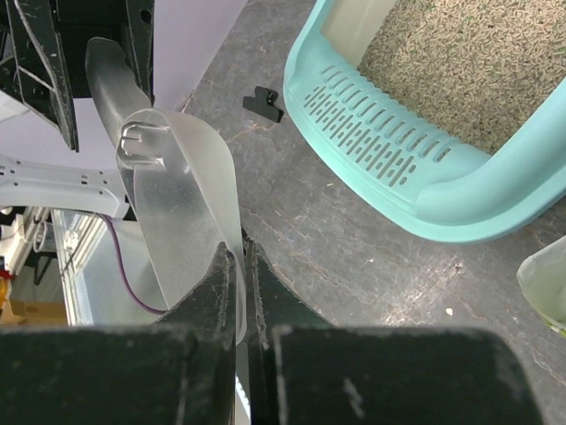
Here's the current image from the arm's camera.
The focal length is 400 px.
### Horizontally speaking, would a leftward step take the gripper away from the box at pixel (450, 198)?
Yes

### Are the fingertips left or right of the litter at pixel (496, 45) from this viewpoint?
left

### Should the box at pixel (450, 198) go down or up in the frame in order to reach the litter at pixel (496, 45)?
up

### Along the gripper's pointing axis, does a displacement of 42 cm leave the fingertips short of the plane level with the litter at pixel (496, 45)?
No

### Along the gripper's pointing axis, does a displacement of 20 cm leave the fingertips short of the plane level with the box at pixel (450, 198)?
No

